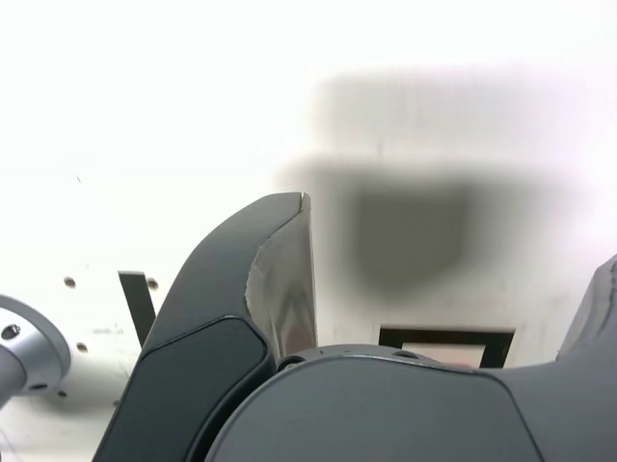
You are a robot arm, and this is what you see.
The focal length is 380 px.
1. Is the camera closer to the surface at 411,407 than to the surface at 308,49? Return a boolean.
true
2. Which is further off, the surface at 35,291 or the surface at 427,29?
the surface at 35,291
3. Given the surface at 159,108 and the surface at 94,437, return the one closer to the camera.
the surface at 159,108
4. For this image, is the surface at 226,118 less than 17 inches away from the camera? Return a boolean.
true
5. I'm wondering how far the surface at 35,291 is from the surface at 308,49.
about 10.5 inches
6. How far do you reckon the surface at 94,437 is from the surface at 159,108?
about 13.3 inches
